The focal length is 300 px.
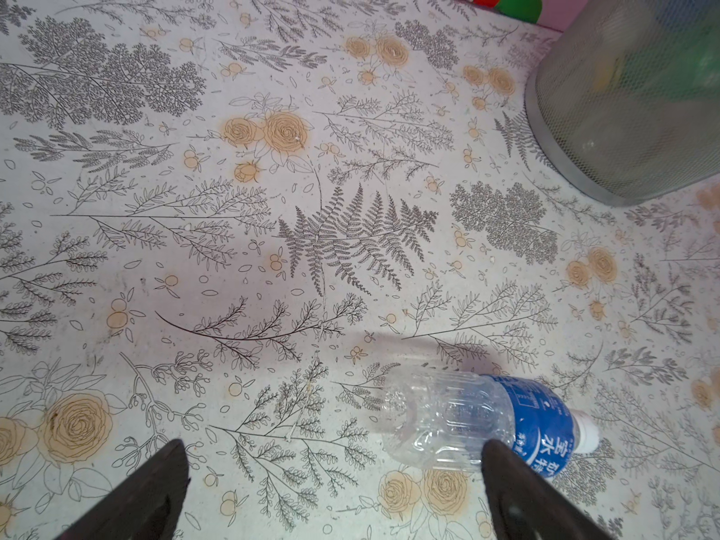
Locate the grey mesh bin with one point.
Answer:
[665,118]

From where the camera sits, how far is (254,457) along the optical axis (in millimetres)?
200

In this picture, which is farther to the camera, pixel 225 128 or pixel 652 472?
pixel 652 472

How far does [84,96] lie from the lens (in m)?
0.238

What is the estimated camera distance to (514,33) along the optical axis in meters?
0.427

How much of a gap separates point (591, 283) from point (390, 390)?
25.3 cm

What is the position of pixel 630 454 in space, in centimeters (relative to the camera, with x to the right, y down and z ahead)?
(24.6, 15.8, 28.8)

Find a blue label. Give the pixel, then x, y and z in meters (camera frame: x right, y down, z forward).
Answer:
[541,421], at (0.116, 0.092, 0.201)

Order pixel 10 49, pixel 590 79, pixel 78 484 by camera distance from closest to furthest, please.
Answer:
pixel 78 484 → pixel 10 49 → pixel 590 79

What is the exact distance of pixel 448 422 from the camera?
0.189m

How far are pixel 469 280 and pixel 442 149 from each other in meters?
0.135

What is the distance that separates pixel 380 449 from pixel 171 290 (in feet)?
0.631

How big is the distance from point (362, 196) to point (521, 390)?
0.192 metres

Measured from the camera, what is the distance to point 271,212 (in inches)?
10.05

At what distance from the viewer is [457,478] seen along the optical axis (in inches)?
9.25

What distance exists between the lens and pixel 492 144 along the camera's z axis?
35.5 cm

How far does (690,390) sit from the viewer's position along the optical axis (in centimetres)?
33.1

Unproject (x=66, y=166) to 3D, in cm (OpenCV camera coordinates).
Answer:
(-22.4, -7.4, 21.8)

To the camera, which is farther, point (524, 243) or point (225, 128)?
point (524, 243)
